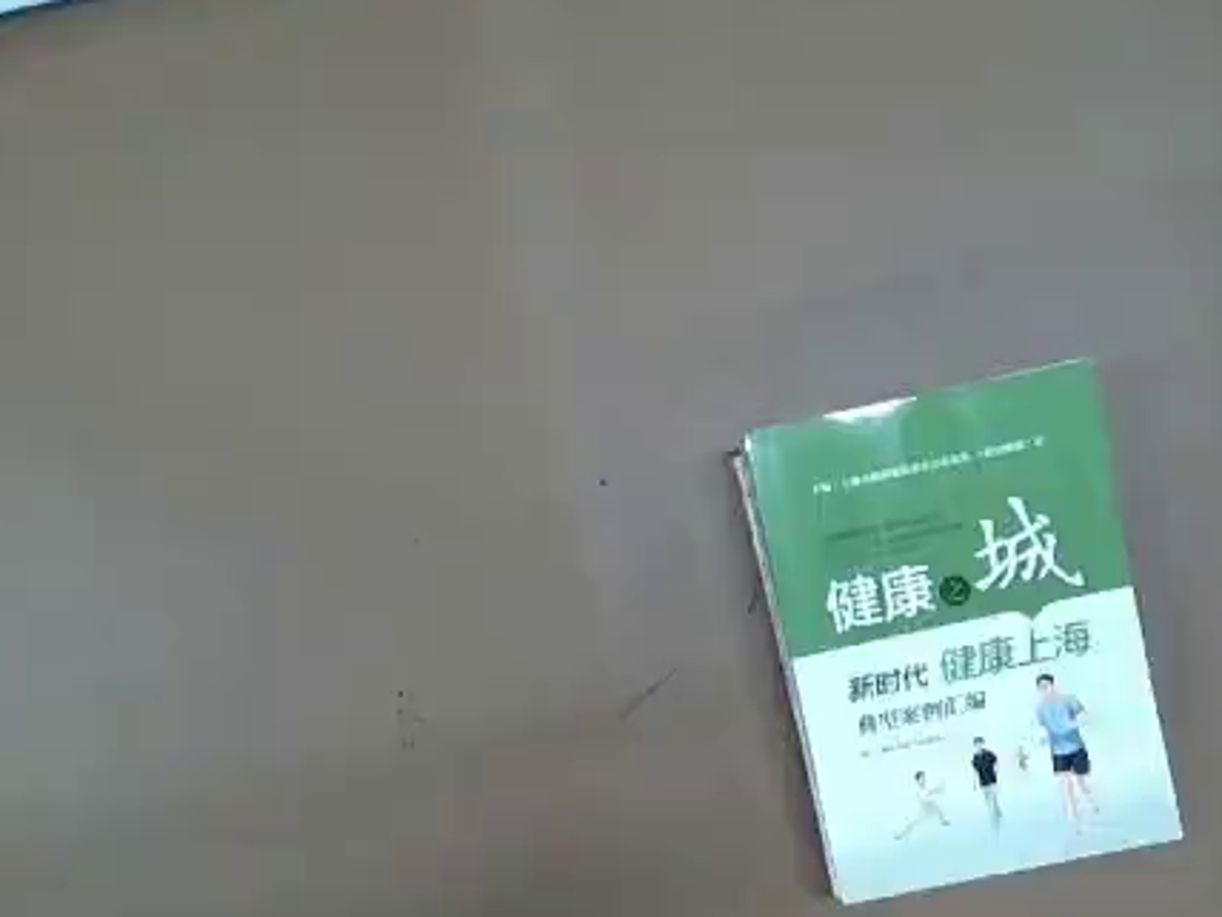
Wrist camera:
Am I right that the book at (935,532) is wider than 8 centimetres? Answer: Yes.
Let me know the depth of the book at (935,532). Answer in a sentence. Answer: In camera coordinates, the book at (935,532) has a depth of 539 millimetres.
